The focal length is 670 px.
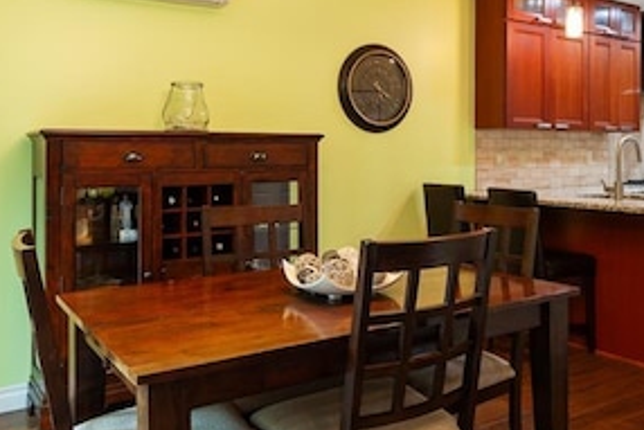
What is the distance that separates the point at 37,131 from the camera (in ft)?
10.9

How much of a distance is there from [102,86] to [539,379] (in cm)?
257

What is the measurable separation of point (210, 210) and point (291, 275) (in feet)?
1.75

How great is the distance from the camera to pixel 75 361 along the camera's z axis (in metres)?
2.21

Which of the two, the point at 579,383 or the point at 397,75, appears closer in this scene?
the point at 579,383

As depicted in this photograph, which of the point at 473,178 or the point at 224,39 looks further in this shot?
the point at 473,178

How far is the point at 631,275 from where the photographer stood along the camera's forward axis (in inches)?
149

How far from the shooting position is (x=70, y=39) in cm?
346

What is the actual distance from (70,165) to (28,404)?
4.04 ft

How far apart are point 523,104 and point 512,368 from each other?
2.73 metres

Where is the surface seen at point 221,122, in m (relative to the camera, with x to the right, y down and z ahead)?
(-0.55, -0.54, 3.89)

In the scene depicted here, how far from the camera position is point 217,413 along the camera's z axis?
2021 millimetres

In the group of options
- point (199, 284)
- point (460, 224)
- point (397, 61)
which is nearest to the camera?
point (199, 284)

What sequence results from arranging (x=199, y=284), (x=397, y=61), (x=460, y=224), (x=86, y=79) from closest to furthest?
(x=199, y=284) < (x=460, y=224) < (x=86, y=79) < (x=397, y=61)

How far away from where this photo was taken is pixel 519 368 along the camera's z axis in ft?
7.91

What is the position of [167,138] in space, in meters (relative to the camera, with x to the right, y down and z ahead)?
(-0.71, -0.37, 3.25)

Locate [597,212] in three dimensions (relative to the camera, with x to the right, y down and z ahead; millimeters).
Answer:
(1694, -14, 3952)

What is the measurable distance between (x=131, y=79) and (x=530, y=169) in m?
3.12

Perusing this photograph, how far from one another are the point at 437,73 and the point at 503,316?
2.98 m

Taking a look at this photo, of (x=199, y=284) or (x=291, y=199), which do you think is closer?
(x=199, y=284)

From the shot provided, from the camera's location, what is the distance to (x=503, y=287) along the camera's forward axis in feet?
7.32

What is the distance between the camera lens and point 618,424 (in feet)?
9.85

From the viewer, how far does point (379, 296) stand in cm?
210
